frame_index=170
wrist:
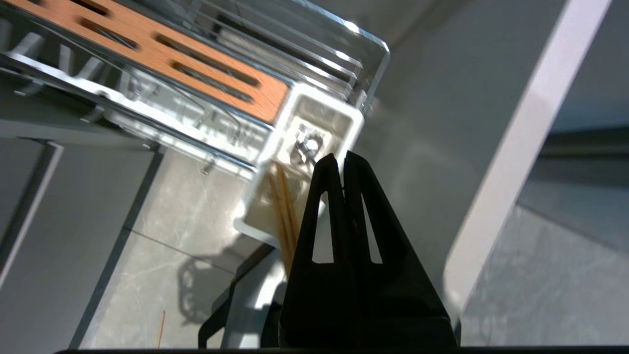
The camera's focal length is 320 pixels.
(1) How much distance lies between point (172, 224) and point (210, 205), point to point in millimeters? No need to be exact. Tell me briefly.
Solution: Somewhere around 114 millimetres.
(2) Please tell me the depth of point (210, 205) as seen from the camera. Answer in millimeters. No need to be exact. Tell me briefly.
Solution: Maybe 897 millimetres.
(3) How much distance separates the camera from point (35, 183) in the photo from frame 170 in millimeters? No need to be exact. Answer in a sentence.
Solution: It's about 452 millimetres away.
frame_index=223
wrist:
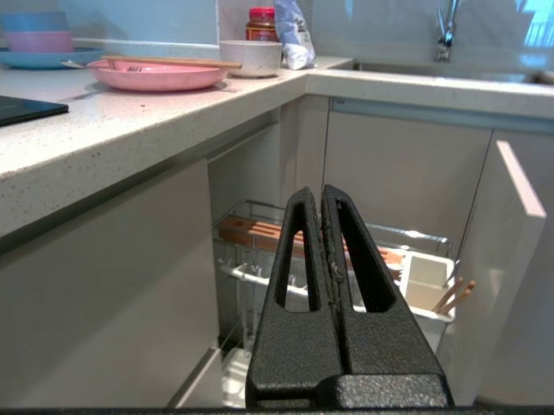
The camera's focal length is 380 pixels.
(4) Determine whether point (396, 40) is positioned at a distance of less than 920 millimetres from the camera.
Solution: No
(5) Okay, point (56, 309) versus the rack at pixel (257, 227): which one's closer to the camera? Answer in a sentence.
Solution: The closer one is point (56, 309).
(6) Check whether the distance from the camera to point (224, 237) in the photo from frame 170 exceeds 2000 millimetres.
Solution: No
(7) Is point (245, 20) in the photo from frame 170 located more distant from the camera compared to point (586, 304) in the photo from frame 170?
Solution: No
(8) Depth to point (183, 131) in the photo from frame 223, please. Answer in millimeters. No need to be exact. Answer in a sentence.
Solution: It's 411 millimetres away.
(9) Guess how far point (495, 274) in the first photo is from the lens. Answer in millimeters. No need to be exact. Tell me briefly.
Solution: About 1040 millimetres from the camera.
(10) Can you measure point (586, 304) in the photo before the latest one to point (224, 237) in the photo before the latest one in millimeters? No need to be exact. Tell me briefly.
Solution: Approximately 1255 millimetres.
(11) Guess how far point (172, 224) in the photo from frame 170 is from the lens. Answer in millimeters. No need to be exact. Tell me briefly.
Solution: Looks like 884 millimetres.
